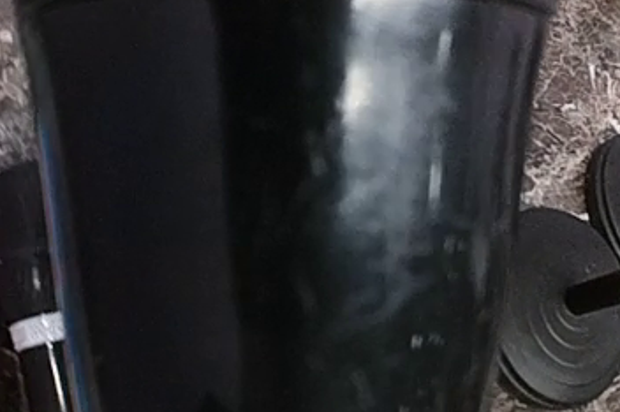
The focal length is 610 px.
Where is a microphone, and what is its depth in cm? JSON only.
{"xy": [279, 176], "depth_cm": 4.3}
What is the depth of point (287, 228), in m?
0.045
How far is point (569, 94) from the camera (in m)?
0.364
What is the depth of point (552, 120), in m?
0.351
